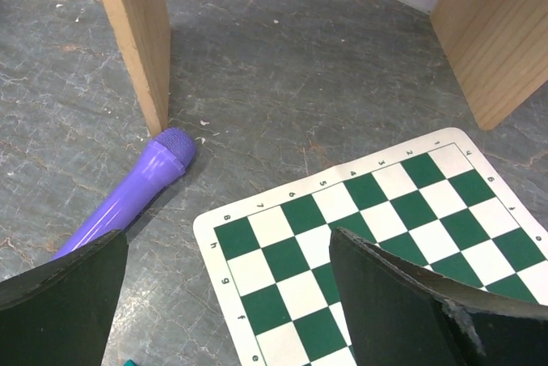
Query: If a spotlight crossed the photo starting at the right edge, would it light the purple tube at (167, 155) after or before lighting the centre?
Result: after
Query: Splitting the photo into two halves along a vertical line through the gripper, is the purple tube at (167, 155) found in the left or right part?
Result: left
